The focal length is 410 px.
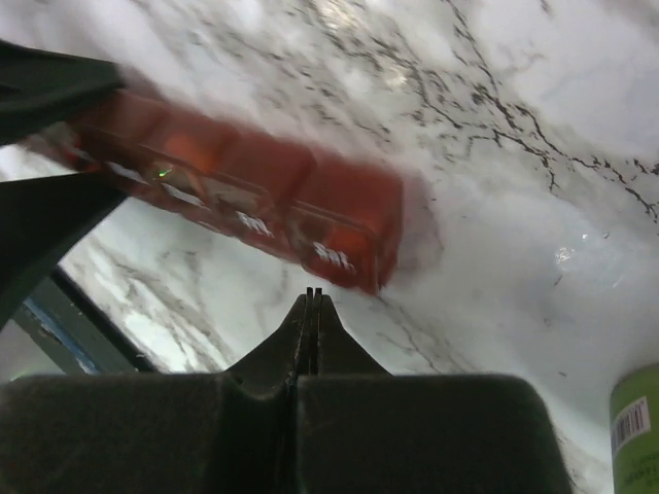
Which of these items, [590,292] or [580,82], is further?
[590,292]

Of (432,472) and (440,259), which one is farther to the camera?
(440,259)

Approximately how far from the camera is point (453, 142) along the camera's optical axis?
11.2 centimetres

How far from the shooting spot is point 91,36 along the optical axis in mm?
158

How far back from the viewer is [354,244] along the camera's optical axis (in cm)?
11.0

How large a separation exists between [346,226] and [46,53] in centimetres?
12.2

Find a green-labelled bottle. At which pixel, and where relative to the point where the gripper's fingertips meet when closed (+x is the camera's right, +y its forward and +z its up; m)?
(636, 422), offset (0.088, -0.042, -0.027)

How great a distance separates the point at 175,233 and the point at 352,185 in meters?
0.113

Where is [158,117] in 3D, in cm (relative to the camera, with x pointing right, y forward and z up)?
(-6.0, 13.9, 4.5)

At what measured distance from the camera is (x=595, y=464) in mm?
143

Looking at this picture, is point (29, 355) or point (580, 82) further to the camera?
point (29, 355)

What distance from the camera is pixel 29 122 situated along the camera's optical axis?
11.9 cm

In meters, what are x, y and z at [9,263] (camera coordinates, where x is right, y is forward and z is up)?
(-0.113, 0.139, -0.005)

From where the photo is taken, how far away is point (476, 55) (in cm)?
10.0

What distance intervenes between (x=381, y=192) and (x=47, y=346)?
0.385 meters

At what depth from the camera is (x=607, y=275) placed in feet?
0.361

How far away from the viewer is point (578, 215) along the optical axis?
0.106 meters
